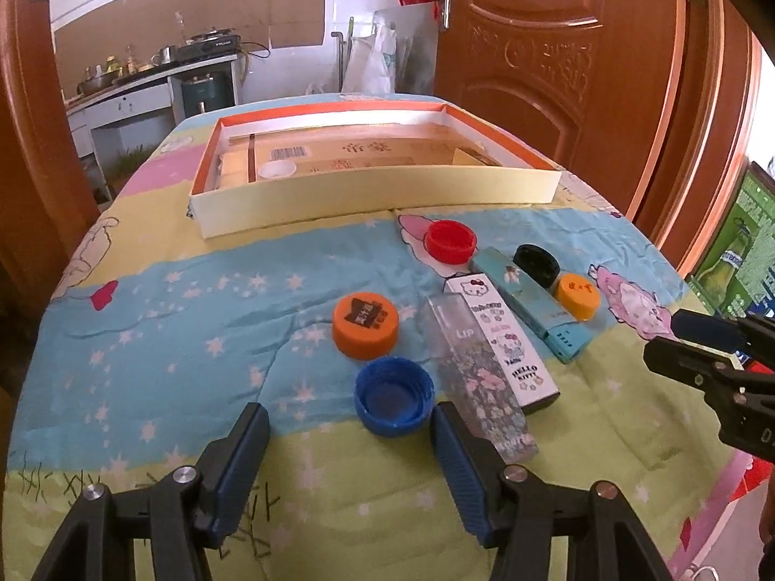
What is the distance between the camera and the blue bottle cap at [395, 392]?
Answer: 0.130 m
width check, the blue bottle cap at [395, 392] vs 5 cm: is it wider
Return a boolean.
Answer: false
